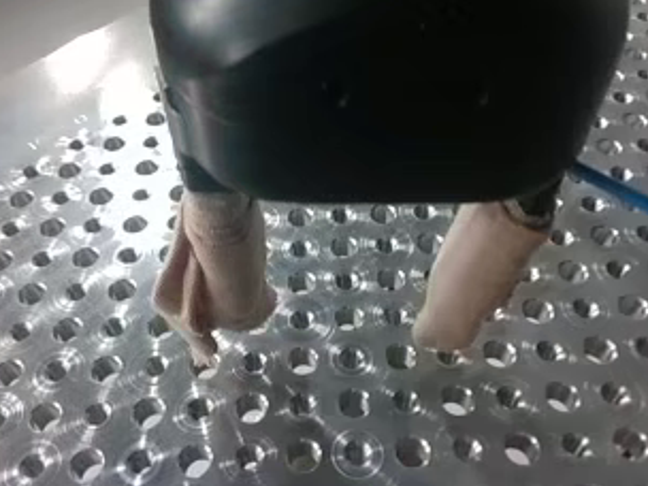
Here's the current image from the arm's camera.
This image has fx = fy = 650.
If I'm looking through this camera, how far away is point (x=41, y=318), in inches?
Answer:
7.7
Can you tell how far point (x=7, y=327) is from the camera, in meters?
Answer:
0.195
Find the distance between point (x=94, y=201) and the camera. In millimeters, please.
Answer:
229
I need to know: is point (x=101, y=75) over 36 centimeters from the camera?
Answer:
Nope.
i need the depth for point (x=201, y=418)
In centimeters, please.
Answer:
17.4
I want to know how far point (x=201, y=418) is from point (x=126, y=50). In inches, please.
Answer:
7.3
